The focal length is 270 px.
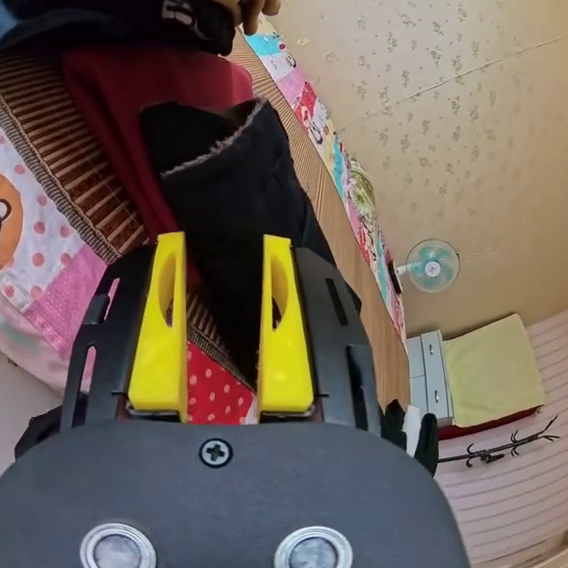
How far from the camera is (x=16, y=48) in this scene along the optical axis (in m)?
0.105

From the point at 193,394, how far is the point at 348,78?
6.403ft

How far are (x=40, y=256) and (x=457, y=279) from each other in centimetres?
297.7

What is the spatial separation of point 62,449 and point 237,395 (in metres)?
0.280

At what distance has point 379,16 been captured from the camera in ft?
3.676

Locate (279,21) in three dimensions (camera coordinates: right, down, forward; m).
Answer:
(0.066, -1.639, 1.214)

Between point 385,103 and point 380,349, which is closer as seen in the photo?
point 380,349

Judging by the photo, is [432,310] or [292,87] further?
[432,310]

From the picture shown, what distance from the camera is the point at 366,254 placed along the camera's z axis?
1411mm

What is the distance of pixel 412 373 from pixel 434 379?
24.9 centimetres

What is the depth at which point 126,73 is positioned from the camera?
0.174 metres

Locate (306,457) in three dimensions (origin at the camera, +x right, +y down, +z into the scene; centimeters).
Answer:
(0.6, 3.8, 5.4)

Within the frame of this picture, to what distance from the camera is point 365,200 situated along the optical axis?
164.8 cm

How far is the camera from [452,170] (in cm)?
176.8

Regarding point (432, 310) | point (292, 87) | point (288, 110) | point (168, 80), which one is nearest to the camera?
point (168, 80)

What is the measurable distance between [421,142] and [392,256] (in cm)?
100.3

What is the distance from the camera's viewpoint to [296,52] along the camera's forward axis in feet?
4.477

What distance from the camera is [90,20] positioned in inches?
4.66

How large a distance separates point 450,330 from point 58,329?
3.552 meters

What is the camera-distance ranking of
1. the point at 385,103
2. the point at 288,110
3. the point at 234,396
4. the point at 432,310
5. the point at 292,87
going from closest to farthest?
the point at 234,396
the point at 288,110
the point at 292,87
the point at 385,103
the point at 432,310

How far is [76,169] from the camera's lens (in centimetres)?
18.2

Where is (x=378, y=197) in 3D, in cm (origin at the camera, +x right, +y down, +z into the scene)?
(76.8, -64.8, 203.5)

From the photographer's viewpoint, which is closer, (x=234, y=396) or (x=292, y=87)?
(x=234, y=396)
